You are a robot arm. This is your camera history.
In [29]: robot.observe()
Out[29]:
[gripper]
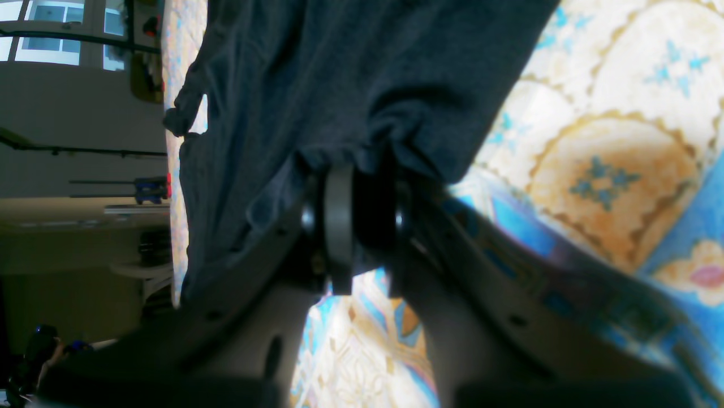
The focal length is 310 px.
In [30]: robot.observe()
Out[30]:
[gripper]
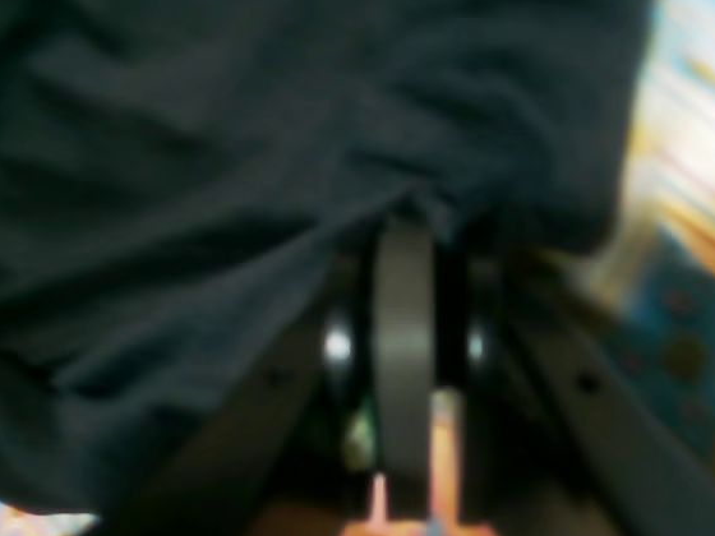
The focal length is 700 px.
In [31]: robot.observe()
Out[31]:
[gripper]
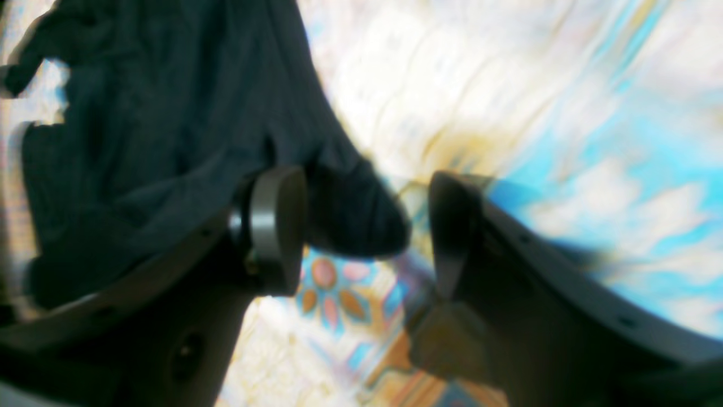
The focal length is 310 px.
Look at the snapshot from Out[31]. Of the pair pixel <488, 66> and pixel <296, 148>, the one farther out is pixel <296, 148>.
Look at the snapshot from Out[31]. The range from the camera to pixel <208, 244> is 8 cm.
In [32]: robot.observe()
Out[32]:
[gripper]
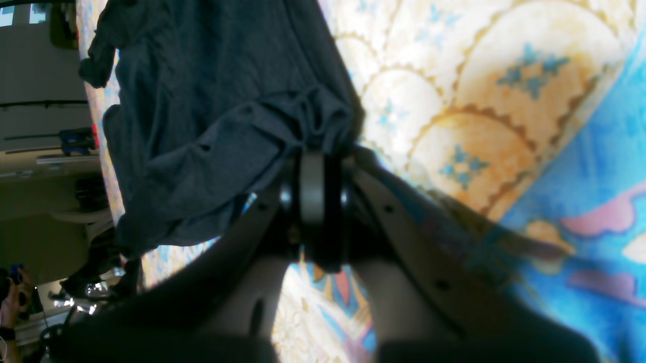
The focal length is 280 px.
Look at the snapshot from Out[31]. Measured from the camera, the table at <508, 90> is 12 cm away.
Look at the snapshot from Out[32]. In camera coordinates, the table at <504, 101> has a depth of 8 cm.
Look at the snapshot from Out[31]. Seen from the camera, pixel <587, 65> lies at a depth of 11 cm.
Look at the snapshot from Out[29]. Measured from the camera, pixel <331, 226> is 9 cm away.
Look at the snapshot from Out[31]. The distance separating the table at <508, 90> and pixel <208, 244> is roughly 12 cm.
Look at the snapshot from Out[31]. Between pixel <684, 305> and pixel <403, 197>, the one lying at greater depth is pixel <403, 197>.
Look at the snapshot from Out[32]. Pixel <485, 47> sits 8 cm from the camera.
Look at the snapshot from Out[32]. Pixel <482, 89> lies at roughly 8 cm from the camera.
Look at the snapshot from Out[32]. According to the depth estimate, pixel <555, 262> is 7 cm from the camera.
